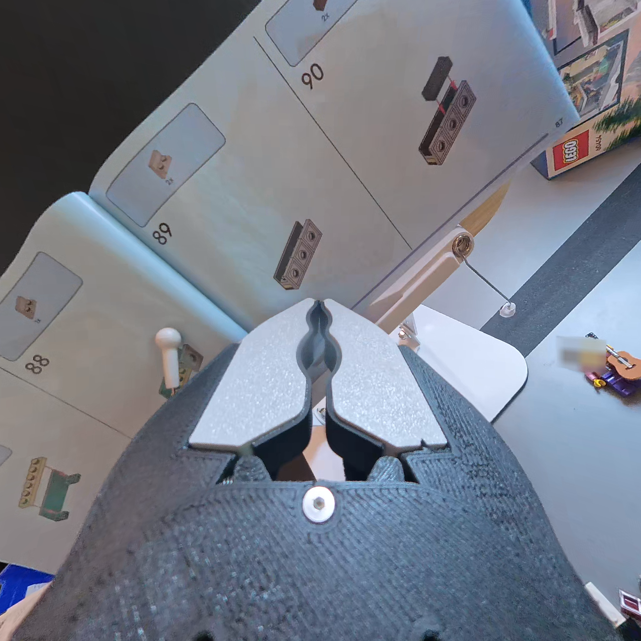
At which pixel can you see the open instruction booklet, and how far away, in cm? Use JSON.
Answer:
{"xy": [242, 194], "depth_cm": 11.7}

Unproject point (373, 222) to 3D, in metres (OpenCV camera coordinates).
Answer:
(0.025, -0.047, 0.130)

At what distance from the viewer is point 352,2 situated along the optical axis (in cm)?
10.7

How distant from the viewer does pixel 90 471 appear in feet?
0.439

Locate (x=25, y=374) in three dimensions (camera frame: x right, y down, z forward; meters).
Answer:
(-0.127, 0.023, 0.116)

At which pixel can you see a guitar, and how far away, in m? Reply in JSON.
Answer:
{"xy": [621, 367], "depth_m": 0.183}

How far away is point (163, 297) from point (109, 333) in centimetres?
2.8

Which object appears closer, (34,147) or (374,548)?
(374,548)

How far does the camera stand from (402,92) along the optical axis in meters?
0.117

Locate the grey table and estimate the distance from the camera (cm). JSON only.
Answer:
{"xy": [572, 468], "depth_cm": 18.4}

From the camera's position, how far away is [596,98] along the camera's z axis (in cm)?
26.3

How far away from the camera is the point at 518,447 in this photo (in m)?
0.207

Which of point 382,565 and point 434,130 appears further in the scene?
point 434,130

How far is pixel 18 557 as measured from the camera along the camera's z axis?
5.52 inches

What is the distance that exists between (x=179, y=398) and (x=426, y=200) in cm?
13.4

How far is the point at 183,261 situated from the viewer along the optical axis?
120mm

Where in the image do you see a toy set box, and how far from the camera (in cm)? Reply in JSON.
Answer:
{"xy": [596, 104], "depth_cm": 26.7}

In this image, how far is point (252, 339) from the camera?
9.8 cm

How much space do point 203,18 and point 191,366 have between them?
147 mm

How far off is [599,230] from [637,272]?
0.196ft
